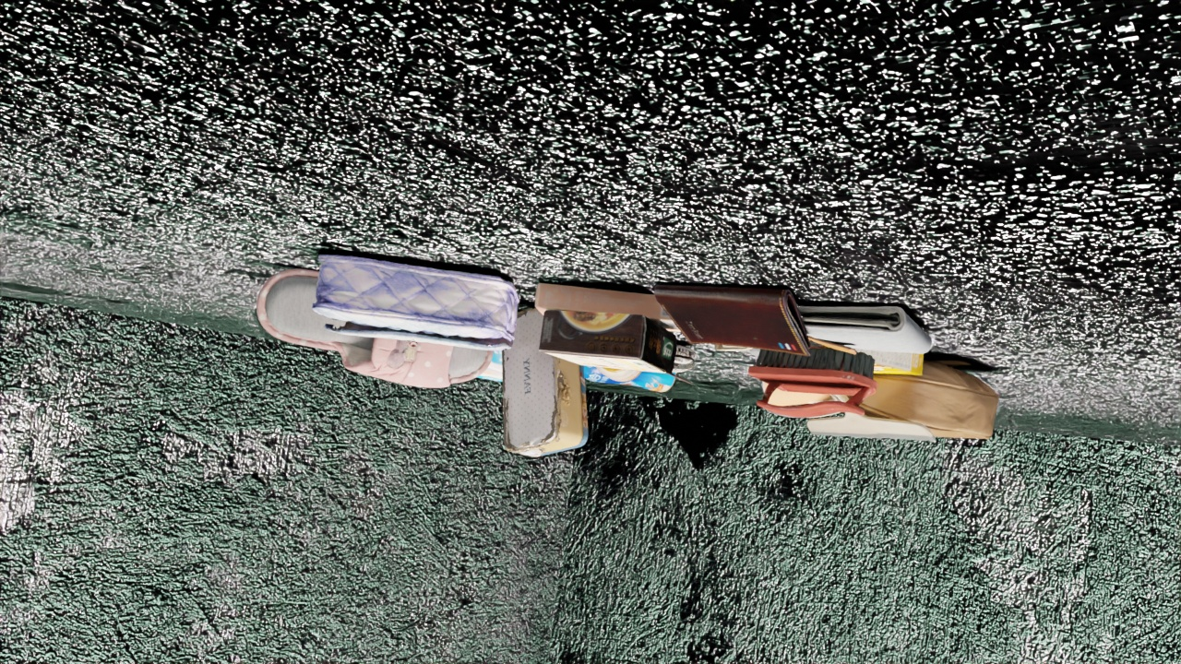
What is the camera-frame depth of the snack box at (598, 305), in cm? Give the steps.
Edges: (534, 297), (671, 318)
True span parallel to the image plane ≈ 14.0 cm
Span in pixels = √((671 − 534)² + (318 − 297)²) = 139 px
Focal length ≈ 850 px
Depth = focal length × true span ÷ span in pixels = 850 × 14.0 ÷ 139 = 85.6 cm
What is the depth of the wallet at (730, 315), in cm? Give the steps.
Edges: (658, 303), (802, 319)
True span parallel to the image plane ≈ 13.0 cm
Span in pixels = √((802 − 658)² + (319 − 303)²) = 145 px
Depth = focal length × true span ÷ span in pixels = 850 × 13.0 ÷ 145 = 76.2 cm
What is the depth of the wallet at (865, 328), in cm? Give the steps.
Edges: (805, 325), (926, 329)
True span parallel to the image plane ≈ 11.2 cm
Span in pixels = √((926 − 805)² + (329 − 325)²) = 121 px
Depth = focal length × true span ÷ span in pixels = 850 × 11.2 ÷ 121 = 78.7 cm
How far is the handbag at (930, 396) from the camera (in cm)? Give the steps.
Edges: (875, 379), (996, 417)
True span parallel to the image plane ≈ 16.0 cm
Span in pixels = √((996 − 875)² + (417 − 379)²) = 127 px
Depth = focal length × true span ÷ span in pixels = 850 × 16.0 ÷ 127 = 107.1 cm
